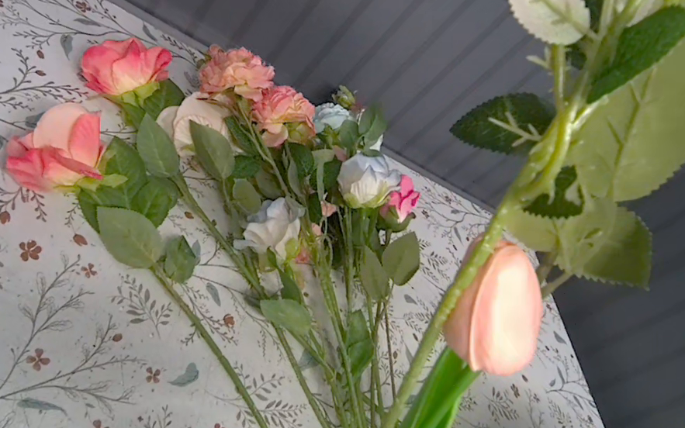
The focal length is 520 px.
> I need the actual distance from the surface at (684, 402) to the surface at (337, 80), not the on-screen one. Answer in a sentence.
That's roughly 67.4 cm.
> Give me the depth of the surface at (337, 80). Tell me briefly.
About 76.8 cm from the camera.
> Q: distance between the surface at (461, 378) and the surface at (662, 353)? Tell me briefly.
Roughly 80.7 cm in a straight line.
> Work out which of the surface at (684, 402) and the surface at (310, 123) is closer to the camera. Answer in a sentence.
The surface at (310, 123) is in front.
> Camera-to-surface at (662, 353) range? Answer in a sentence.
The depth is 86.4 cm.
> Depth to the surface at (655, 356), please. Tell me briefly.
87.0 cm, roughly.
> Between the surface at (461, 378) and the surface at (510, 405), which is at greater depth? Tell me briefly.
the surface at (510, 405)
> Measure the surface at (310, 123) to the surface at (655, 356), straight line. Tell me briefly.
67.7 cm or so.
